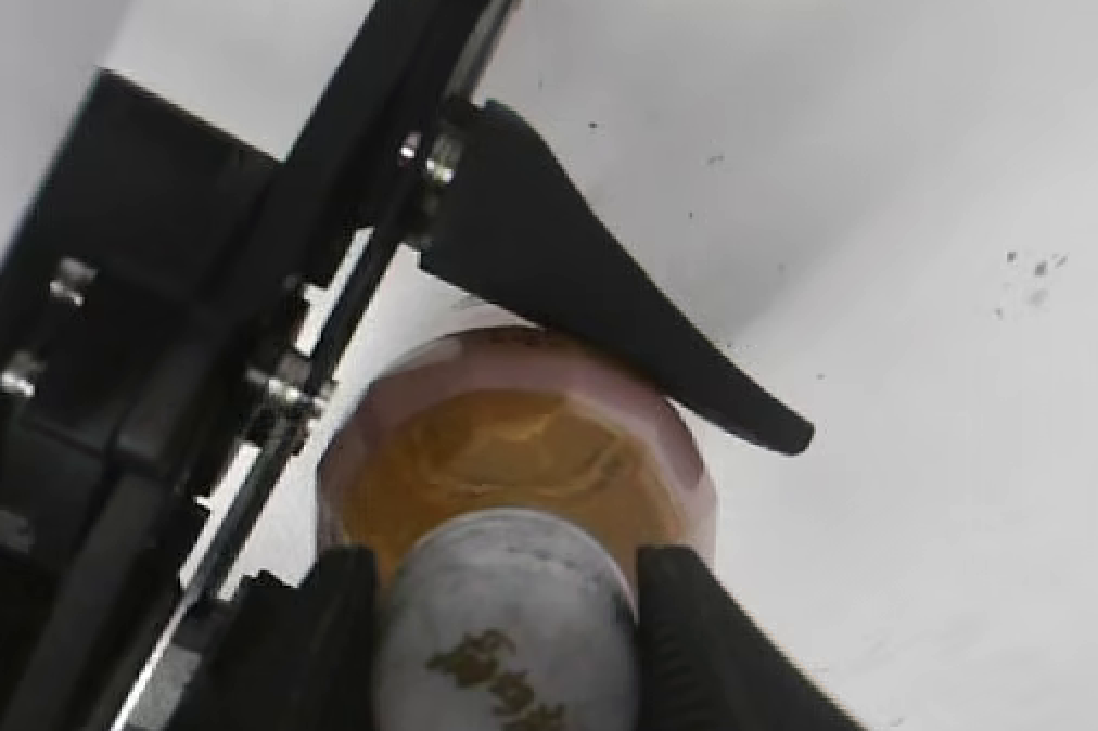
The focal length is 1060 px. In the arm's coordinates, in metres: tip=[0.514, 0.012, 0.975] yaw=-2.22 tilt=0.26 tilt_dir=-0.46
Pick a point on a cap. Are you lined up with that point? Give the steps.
Cap: at (506, 680)
Where the gripper would land: (511, 632)
Gap right in the image ≈ 0.000 m
Gap up in the image ≈ 0.001 m
Image right, in the arm's axes = (cos(yaw), sin(yaw)) = (cos(-2.22), sin(-2.22)) = (-0.605, -0.797)
Image up, in the arm's axes = (-sin(yaw), cos(yaw)) = (0.797, -0.605)
Move = gap right * image right + gap up * image up = 0.000 * (-0.605, -0.797) + 0.001 * (0.797, -0.605) = (0.001, -0.001) m
Target = tip + move = (0.514, 0.012) + (0.001, -0.001) = (0.515, 0.011) m
Distance to move = sqrt(0.001^2 + (-0.001)^2) = 0.001 m
Lined up (within 0.02 m)? 0.001 < 0.02, so yes
